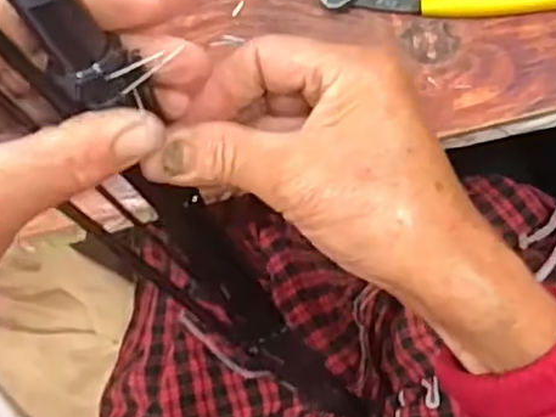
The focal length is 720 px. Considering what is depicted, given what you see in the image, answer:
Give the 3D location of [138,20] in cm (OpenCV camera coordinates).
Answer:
(-4.5, -6.2, 23.7)

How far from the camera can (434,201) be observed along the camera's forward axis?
243 millimetres

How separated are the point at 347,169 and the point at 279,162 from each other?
24mm

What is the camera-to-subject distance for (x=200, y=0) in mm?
436

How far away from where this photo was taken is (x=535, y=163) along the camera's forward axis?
1.00m

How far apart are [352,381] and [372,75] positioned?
35.3 cm

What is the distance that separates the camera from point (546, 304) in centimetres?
25.2

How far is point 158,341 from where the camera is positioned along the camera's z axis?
596 millimetres

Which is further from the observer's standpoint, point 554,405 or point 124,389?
point 124,389

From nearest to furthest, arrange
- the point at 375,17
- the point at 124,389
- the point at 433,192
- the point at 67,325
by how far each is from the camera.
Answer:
1. the point at 433,192
2. the point at 375,17
3. the point at 124,389
4. the point at 67,325

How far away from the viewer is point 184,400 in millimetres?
554

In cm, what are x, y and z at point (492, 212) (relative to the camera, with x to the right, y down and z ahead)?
(17.5, 0.4, 57.3)

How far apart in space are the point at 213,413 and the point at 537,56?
34.0cm

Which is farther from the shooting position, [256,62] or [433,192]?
[256,62]

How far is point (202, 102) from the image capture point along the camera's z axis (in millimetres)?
274

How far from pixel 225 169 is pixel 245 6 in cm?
19.9

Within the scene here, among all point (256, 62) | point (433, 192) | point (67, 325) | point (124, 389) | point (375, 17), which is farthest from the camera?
point (67, 325)

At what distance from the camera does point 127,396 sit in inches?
23.71

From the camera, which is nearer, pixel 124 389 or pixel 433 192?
pixel 433 192

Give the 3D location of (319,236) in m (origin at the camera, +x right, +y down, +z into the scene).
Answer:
(0.015, 0.009, 0.255)

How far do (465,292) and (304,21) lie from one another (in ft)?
0.74

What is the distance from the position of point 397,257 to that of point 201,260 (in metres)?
0.13

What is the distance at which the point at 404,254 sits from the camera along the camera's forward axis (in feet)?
0.80
